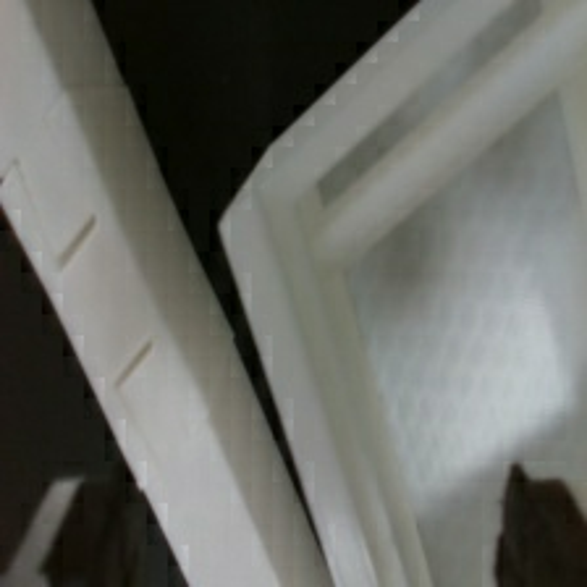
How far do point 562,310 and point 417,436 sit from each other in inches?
1.77

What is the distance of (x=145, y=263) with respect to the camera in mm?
97

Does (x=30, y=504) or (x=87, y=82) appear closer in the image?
(x=87, y=82)

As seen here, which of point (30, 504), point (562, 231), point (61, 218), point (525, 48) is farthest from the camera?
point (30, 504)

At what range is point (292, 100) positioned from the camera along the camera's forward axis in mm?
114

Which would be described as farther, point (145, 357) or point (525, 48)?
point (145, 357)

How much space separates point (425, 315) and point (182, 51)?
8.1 centimetres

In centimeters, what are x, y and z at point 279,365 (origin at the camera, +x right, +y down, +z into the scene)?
(-0.3, 0.7, 6.3)

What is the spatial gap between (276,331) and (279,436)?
7.3cm

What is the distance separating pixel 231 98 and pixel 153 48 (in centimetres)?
2.3

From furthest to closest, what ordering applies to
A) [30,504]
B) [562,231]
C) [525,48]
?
[30,504]
[562,231]
[525,48]

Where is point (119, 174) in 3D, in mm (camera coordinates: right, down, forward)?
(-42, -15, 99)

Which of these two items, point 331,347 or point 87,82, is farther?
point 87,82

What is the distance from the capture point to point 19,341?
13.1 cm

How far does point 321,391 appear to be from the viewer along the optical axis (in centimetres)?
6.4

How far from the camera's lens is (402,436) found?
127 millimetres

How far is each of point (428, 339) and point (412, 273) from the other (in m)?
0.012

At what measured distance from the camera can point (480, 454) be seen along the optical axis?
12.6 centimetres

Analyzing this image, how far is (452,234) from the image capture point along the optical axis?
0.382ft

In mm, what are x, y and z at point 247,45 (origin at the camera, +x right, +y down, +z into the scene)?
(-14, -37, 113)

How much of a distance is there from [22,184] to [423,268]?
10.1 cm

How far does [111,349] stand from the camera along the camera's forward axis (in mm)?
97

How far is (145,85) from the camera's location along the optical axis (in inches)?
4.58
